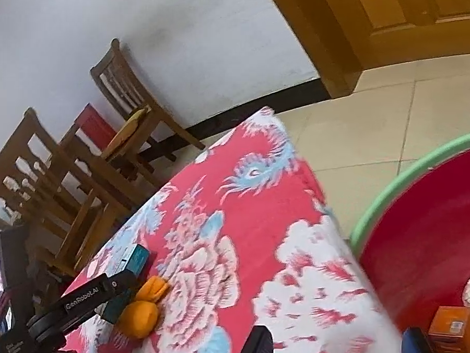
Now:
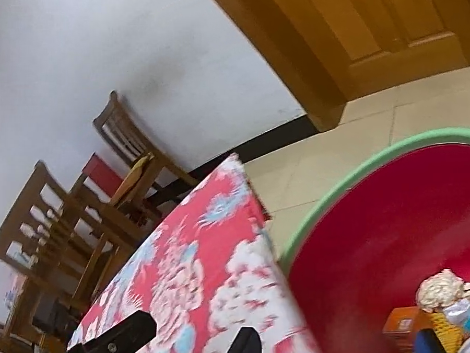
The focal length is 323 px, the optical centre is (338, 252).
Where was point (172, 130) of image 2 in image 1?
[173, 83]
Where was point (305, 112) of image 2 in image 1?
[318, 76]
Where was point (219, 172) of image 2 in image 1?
[247, 127]
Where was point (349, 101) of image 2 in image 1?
[366, 70]
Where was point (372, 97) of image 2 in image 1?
[390, 68]
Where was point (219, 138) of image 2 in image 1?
[223, 95]
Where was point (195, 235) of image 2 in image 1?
[219, 203]
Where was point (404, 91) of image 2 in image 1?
[426, 66]
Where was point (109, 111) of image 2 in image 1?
[108, 59]
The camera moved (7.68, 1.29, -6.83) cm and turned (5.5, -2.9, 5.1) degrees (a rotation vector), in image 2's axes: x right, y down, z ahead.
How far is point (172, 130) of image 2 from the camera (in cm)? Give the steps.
In image 1: (173, 83)
Lens distortion: too large to triangulate
Estimated depth ≈ 169.2 cm
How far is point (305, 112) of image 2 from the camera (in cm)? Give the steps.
In image 1: (318, 76)
Lens distortion: too large to triangulate
Estimated depth ≈ 145.0 cm
